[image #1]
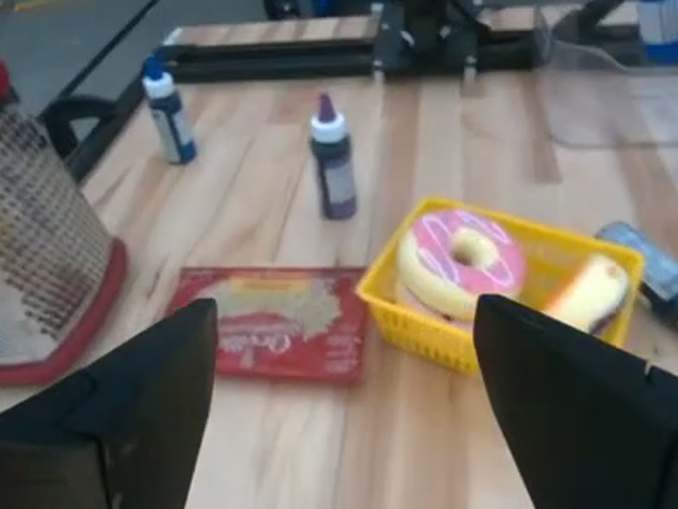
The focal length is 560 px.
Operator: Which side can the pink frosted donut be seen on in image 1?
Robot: right
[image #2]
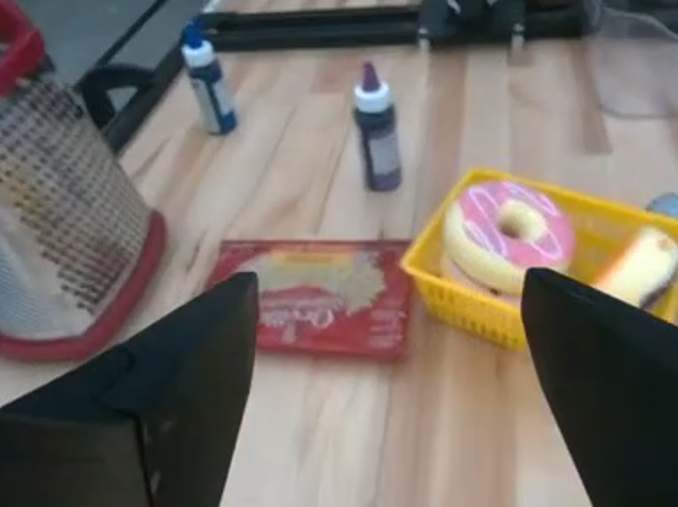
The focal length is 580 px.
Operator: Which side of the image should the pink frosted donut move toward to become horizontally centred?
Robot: left
